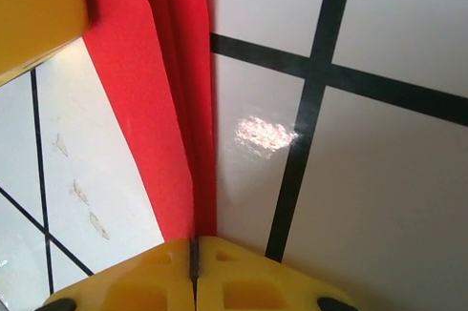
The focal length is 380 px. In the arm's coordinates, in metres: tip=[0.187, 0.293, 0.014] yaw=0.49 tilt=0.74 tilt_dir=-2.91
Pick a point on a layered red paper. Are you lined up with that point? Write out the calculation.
Layered red paper: pixel (145, 39)
Going straight down, the gripper lands at: (209, 248)
Gap right in the picture ≈ -0.011 m
Gap up in the picture ≈ 0.052 m
Picture right, in the arm's axes = (cos(yaw), sin(yaw)) = (cos(0.49), sin(0.49)) = (0.882, 0.471)
Picture up, in the arm's axes = (-sin(yaw), cos(yaw)) = (-0.471, 0.882)
Move = gap right · picture right + gap up · picture up = -0.011 · (0.882, 0.471) + 0.052 · (-0.471, 0.882) = (-0.034, 0.041) m
Goal = tip + move = (0.187, 0.293) + (-0.034, 0.041) = (0.153, 0.334) m
Length of the move = √((-0.034)² + 0.041²) = 0.053 m
Lined up (within 0.02 m)? 0.053 ≥ 0.02, so no
